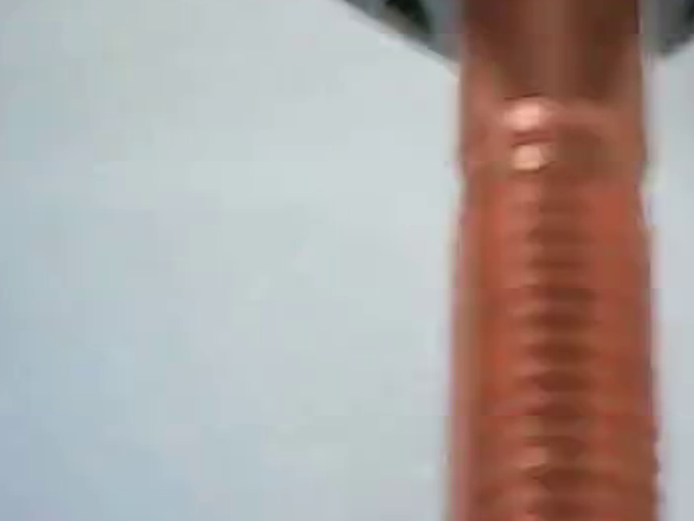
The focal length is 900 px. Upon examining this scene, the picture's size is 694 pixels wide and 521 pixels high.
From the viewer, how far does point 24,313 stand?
0.18 metres

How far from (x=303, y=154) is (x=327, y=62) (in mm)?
18

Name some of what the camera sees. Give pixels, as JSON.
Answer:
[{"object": "threaded copper bolt", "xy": [555, 345]}]

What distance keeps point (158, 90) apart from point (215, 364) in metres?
0.06

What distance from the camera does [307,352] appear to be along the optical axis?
19.4 cm

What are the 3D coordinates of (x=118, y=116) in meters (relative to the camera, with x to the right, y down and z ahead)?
(-0.043, -0.027, 0.165)

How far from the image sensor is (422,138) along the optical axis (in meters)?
0.17

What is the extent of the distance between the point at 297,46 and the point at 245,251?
0.139 ft

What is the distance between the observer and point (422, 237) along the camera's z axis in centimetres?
18.5

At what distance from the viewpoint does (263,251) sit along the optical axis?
0.18m

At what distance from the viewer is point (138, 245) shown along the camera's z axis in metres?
0.18

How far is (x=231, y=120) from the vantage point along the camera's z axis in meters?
0.17

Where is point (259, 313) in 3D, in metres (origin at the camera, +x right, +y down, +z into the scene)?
(-0.018, 0.011, 0.187)

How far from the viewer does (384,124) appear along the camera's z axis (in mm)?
173
